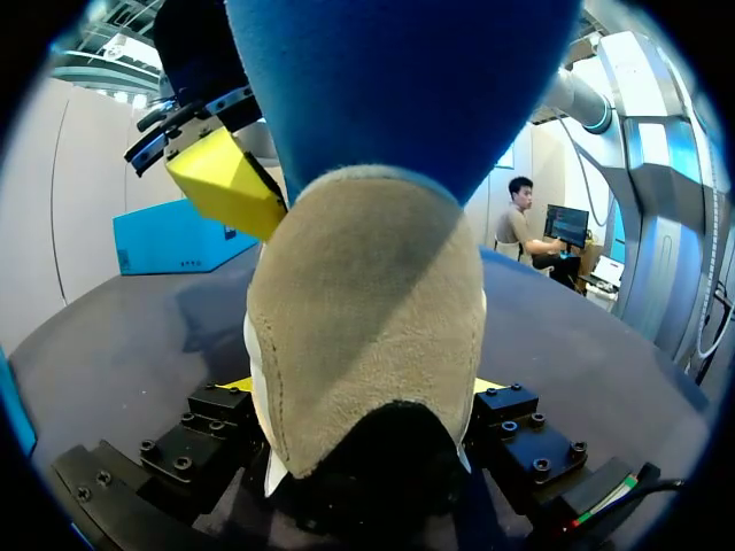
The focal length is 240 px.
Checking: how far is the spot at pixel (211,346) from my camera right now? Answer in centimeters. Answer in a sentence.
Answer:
Seen from the camera, the spot at pixel (211,346) lies at a depth of 18.0 centimeters.
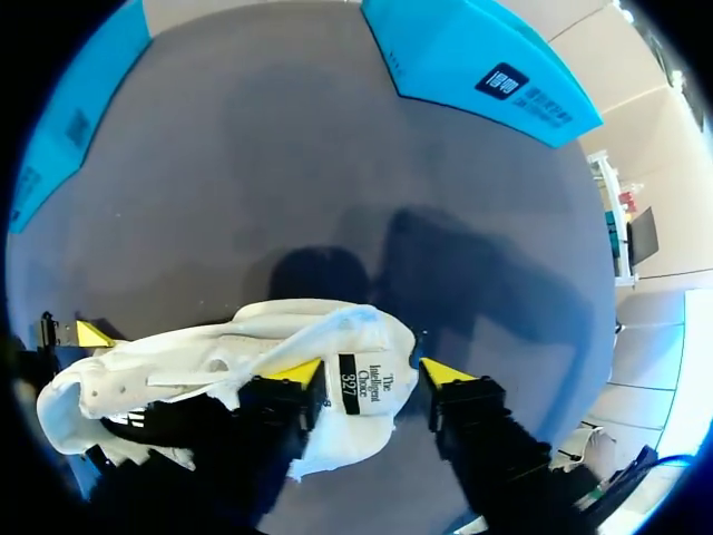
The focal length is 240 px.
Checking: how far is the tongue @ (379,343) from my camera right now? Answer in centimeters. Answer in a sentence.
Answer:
Seen from the camera, the tongue @ (379,343) lies at a depth of 11.7 centimeters.
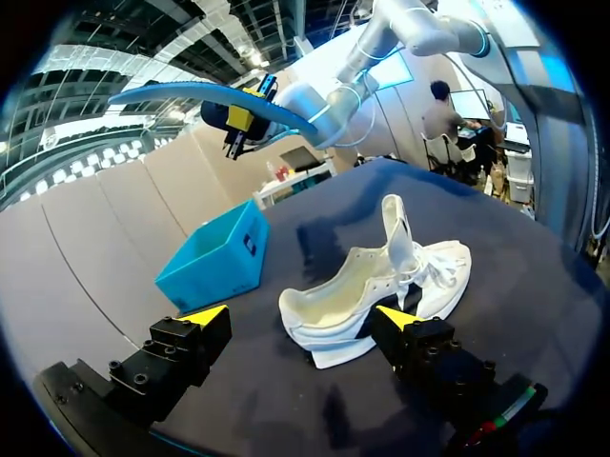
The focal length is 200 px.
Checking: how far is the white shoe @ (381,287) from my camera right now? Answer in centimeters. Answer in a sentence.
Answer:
Seen from the camera, the white shoe @ (381,287) lies at a depth of 19.7 centimeters.
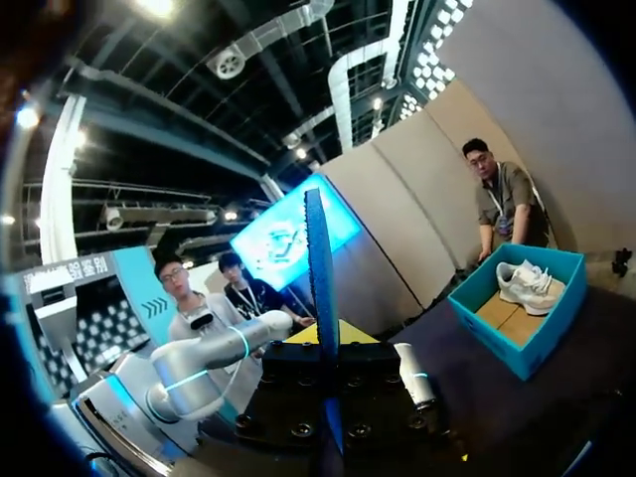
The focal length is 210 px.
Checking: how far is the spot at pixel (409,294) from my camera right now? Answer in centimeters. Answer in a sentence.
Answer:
Seen from the camera, the spot at pixel (409,294) lies at a depth of 191.2 centimeters.
